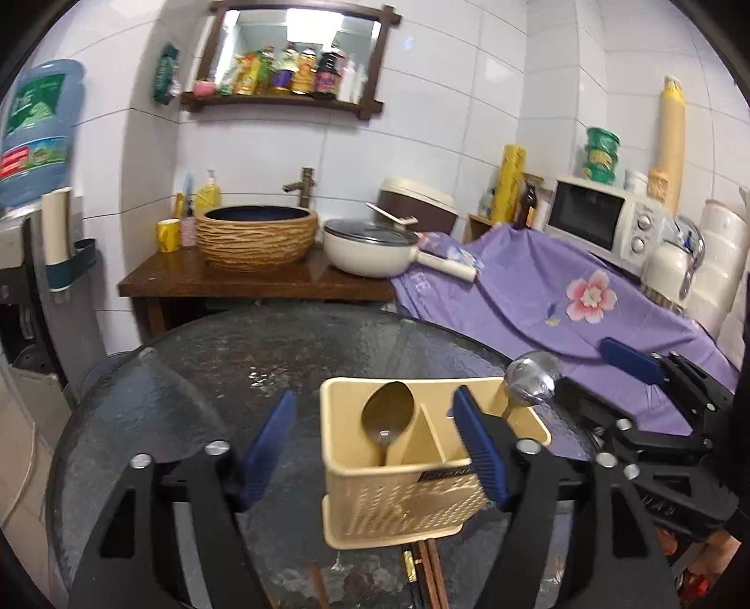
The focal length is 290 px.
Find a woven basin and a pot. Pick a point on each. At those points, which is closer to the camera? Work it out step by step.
Woven basin: at (246, 237), depth ≈ 63.9 cm
Pot: at (360, 248), depth ≈ 72.5 cm
Comparison: 63.9 < 72.5
Closer to the camera: woven basin
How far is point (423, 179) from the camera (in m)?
1.11
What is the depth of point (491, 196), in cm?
115.4
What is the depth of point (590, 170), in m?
0.72
